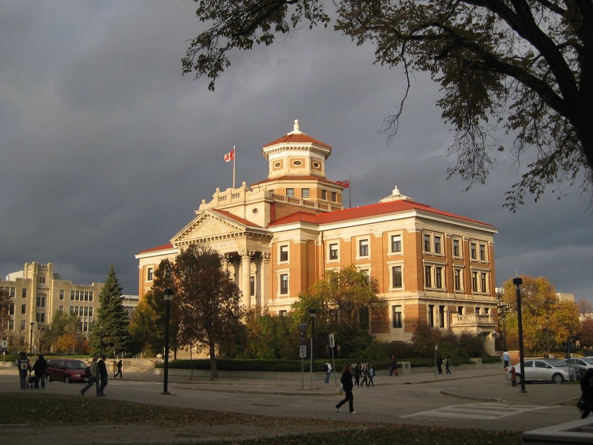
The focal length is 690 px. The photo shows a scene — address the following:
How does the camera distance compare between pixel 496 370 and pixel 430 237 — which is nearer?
pixel 496 370

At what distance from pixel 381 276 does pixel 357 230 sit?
588 centimetres

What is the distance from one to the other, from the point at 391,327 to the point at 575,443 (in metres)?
59.2

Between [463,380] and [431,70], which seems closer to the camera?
[431,70]

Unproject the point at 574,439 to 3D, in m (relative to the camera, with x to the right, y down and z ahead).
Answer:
(4.76, 3.71, 11.88)

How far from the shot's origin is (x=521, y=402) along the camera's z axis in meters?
28.7

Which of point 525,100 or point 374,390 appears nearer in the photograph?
point 525,100

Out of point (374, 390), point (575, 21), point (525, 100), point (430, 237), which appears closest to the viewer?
point (575, 21)

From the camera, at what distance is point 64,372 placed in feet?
143

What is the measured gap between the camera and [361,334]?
212 feet

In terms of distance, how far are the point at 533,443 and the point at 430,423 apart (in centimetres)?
869

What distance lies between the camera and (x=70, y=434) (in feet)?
46.4

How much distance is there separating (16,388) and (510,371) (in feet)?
84.5

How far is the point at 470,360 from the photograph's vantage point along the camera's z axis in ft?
208

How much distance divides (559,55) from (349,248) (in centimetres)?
6332

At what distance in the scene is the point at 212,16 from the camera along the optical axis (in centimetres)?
1442

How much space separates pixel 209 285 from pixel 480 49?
39390 millimetres

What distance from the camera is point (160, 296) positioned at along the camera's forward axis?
176 ft

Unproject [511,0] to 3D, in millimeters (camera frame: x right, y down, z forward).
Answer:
(3929, -4059, 12609)

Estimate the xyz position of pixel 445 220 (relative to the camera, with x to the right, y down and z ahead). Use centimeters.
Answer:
(1596, -25, 7401)

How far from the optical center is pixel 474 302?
77237 millimetres

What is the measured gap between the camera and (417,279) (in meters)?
69.8

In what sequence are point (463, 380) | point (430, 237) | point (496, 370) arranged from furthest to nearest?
point (430, 237)
point (496, 370)
point (463, 380)
